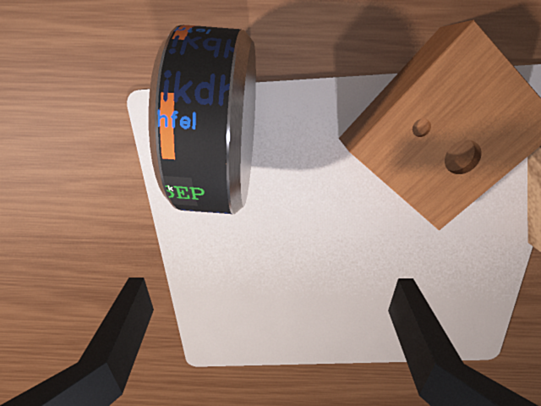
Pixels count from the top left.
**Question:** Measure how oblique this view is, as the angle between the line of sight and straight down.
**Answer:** Around 24 deg

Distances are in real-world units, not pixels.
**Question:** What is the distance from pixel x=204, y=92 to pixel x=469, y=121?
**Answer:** Around 0.133 meters

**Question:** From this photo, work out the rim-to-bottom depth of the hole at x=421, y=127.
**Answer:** Around 0.003 meters

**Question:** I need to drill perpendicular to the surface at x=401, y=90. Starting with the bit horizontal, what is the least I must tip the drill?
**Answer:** Around 1 deg

